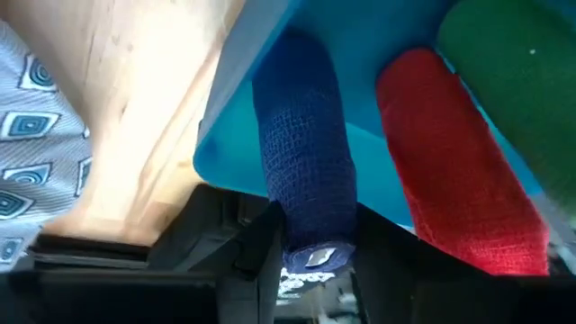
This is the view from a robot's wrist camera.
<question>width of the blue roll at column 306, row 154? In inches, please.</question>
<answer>About 1.3 in.</answer>
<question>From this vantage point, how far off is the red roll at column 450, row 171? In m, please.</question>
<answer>About 0.116 m.</answer>
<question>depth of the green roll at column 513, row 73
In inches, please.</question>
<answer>About 4.4 in.</answer>
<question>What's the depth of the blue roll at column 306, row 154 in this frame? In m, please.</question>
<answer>About 0.099 m.</answer>
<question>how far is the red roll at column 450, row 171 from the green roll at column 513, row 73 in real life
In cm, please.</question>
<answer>About 4.4 cm.</answer>
